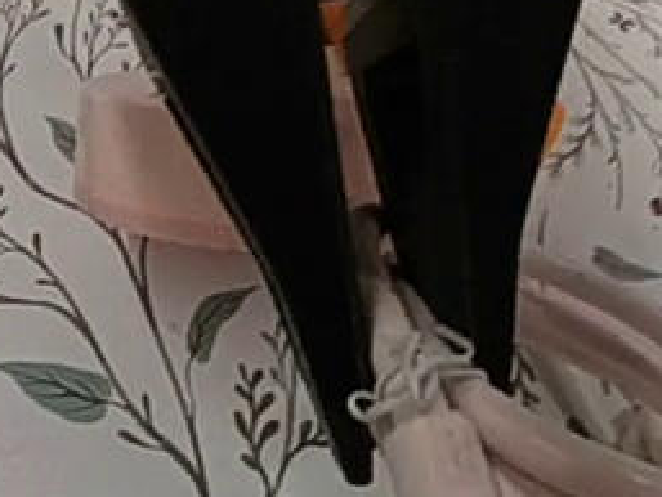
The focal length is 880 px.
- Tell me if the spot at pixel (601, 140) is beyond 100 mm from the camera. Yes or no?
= Yes.
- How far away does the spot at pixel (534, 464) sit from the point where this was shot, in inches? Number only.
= 3.9
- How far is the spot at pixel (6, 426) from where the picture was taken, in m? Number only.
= 0.212
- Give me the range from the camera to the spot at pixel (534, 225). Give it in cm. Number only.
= 27.6
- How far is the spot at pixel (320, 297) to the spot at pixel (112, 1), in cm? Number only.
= 23.2
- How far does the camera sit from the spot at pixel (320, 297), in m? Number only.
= 0.108
